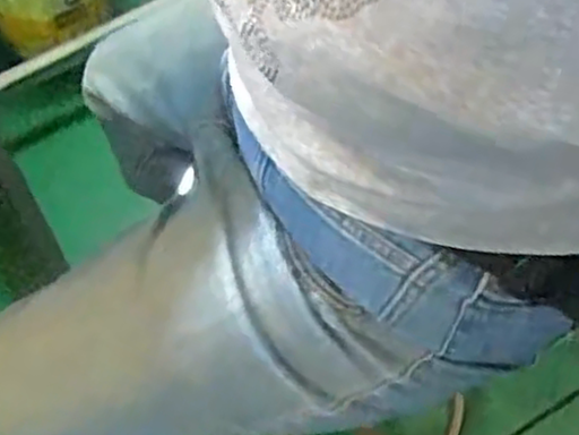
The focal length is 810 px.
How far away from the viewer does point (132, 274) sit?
20.67 inches

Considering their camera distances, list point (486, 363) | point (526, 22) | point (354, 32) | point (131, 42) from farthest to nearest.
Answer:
1. point (131, 42)
2. point (486, 363)
3. point (354, 32)
4. point (526, 22)

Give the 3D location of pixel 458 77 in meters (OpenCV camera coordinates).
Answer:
(0.048, -0.040, 0.234)

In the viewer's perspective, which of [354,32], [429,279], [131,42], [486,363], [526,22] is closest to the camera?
[526,22]

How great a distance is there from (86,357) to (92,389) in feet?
0.069

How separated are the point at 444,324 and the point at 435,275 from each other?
0.032 metres

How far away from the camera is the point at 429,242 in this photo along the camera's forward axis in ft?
1.444

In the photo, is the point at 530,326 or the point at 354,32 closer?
the point at 354,32

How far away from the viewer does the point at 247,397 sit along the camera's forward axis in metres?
0.491

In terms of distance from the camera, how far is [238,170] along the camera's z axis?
1.821 ft

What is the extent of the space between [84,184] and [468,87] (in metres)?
1.224

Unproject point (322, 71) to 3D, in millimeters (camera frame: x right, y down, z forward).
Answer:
(11, -47, 264)

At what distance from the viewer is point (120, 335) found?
0.495 meters

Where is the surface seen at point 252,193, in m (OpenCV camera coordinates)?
(-0.025, -0.016, 0.532)

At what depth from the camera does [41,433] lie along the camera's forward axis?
0.512 m

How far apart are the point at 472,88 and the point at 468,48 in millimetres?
12

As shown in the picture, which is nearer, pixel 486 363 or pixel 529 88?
pixel 529 88

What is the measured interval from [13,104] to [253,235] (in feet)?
3.000

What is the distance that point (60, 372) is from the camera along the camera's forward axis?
1.624ft

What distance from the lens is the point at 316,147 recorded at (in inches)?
15.41

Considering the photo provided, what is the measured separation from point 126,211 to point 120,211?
0.035ft

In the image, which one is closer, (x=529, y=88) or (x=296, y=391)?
(x=529, y=88)

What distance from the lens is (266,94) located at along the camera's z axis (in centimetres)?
40.9
